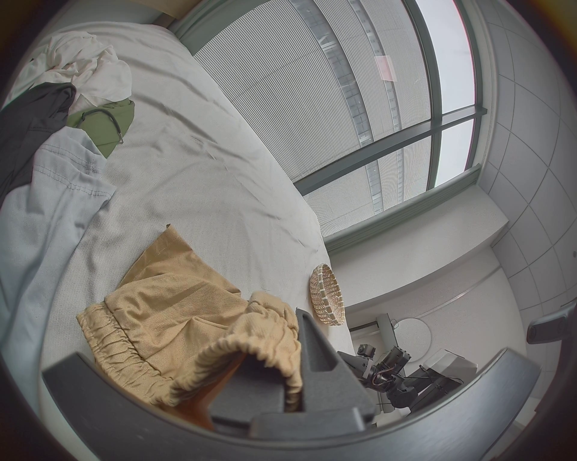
- Please report the distance between the lens and the spot at (275, 131). No need to be exact.
- approx. 108 cm
- Tell me the distance between the spot at (343, 182) and the spot at (306, 111). No need to be exact.
- approx. 75 cm
- Find the distance between the spot at (306, 111) and the camera. No need to be exact.
- approx. 100 cm
- Pick the nearer of the spot at (343, 182) and the spot at (208, 193).
- the spot at (208, 193)
- Any idea how far the spot at (275, 131) is from the spot at (357, 161)? No need to be exact.
- approx. 75 cm
- Compute the norm of the vector from the spot at (239, 164) to the spot at (208, 193). No need to be exact.
- approx. 23 cm
- Order the spot at (239, 164) and the spot at (416, 246) by distance to the camera: which is closest?
- the spot at (239, 164)
- Guess how far the spot at (357, 161) is from the lens. No need to be exact.
- approx. 125 cm
